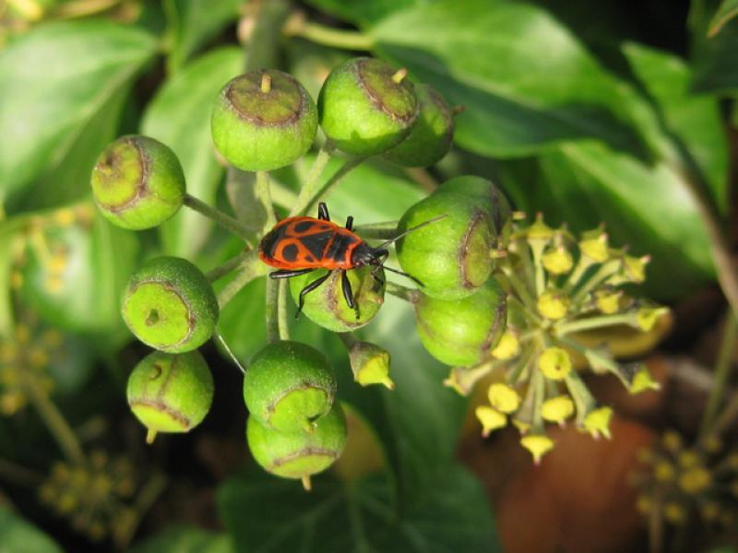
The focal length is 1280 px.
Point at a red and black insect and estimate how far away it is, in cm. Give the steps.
Pixel: (320, 252)
Edges: (259, 242), (420, 283)
Size in the image = √((420 - 259)² + (283 - 242)²) = 166 px
Physical size ≈ 1.1 cm
Depth = focal length × physical size / size in the image = 1280 × 1.1 / 166 = 8.5 cm
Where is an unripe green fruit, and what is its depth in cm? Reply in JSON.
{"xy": [446, 245], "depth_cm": 8.1}
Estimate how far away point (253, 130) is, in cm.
8.1
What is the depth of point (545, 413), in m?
0.090
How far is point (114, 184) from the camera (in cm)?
8.2
